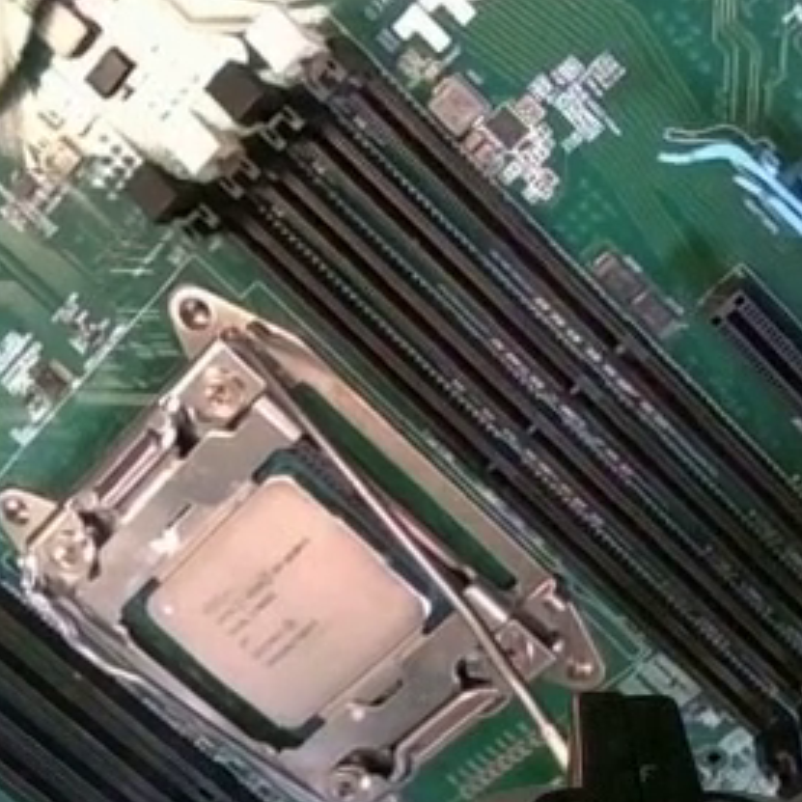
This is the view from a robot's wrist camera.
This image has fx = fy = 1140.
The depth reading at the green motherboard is 0.178 m.
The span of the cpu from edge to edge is 0.039 m.
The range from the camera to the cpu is 0.205 m.
